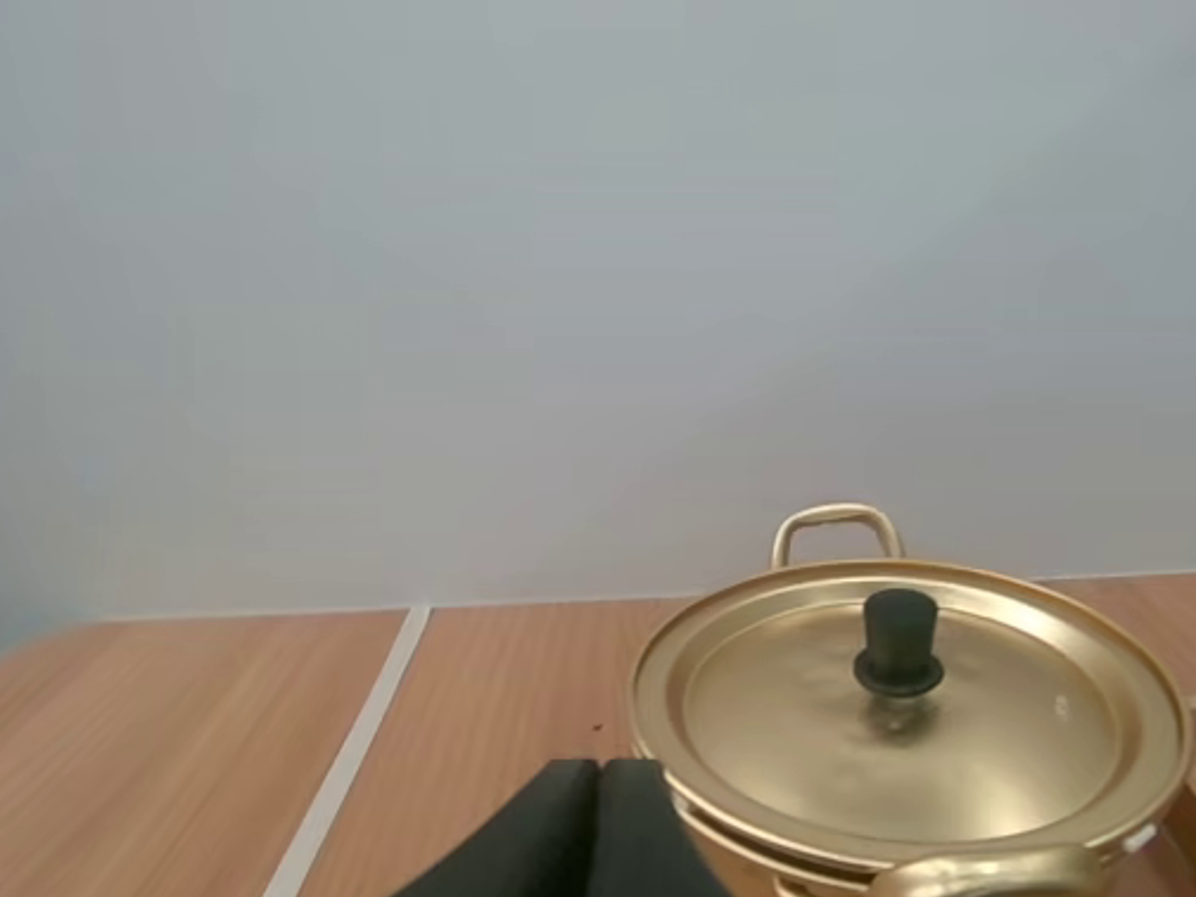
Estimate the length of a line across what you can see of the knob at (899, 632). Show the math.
Real size ≈ 3.3 cm
Edges: (899, 589), (899, 696)
Size in pixels = 696 − 589 = 107 px
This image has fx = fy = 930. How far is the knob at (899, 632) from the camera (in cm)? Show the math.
Distance from the camera = focal length × real size / size in pixels = 930 × 3.3 / 107 = 28.7 cm
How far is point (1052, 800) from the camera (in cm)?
24.6
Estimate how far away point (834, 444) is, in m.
0.473
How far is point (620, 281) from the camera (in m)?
0.434
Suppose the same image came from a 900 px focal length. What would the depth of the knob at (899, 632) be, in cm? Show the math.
Distance from the camera = focal length × real size / size in pixels = 900 × 3.3 / 107 = 27.8 cm
